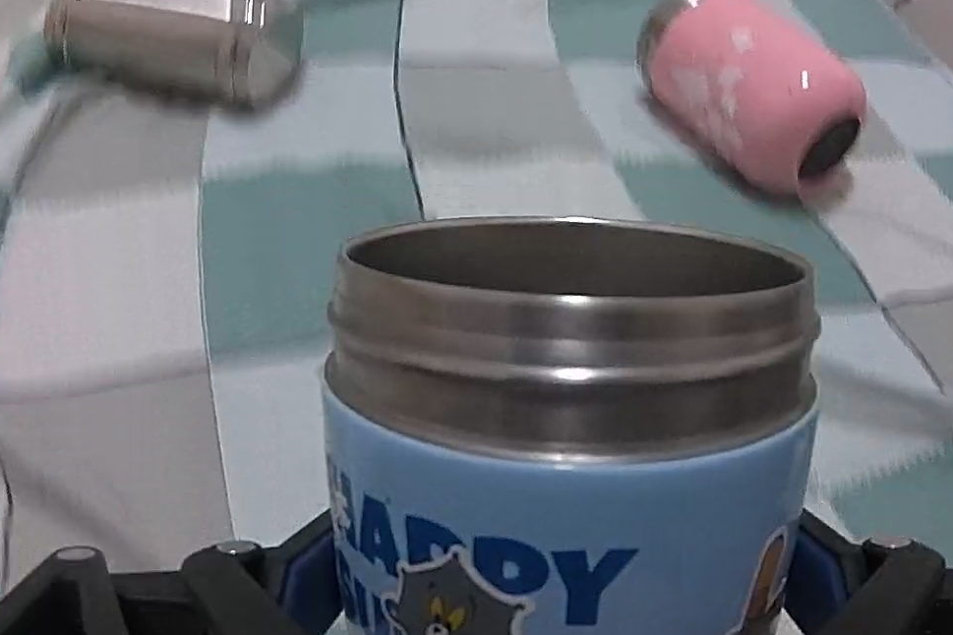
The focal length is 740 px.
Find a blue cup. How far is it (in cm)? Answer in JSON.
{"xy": [571, 418], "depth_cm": 8.4}
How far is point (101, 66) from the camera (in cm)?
32.9
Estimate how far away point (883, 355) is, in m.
0.309
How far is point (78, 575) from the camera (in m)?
0.078
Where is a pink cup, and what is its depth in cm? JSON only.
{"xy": [730, 67], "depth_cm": 34.2}
